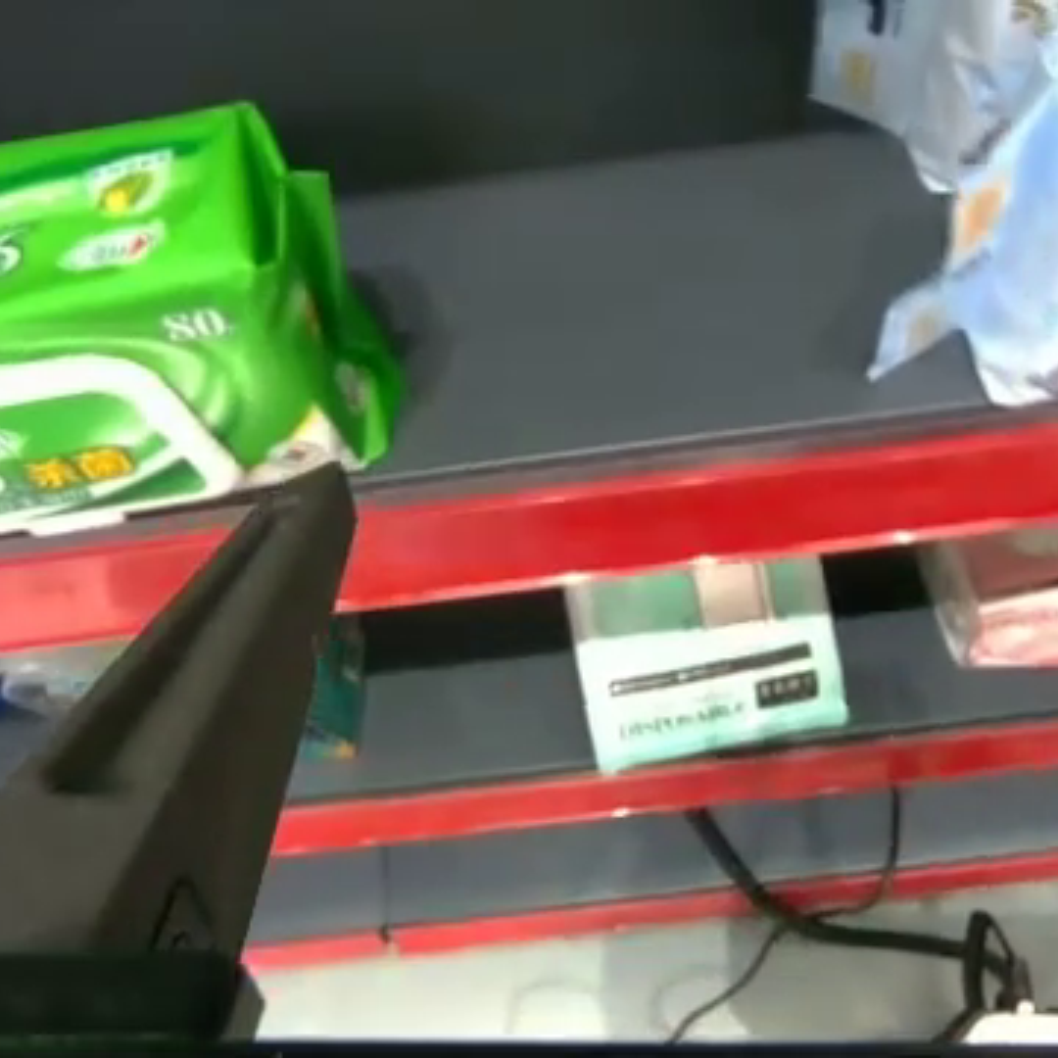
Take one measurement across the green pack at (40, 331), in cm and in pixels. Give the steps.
Real size ≈ 10.7 cm
Endpoints: (9, 144), (73, 527)
Apparent size = √((73 - 9)² + (527 - 144)²) = 388 px
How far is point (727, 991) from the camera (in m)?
1.067
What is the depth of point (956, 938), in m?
1.102
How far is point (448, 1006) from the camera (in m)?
1.067
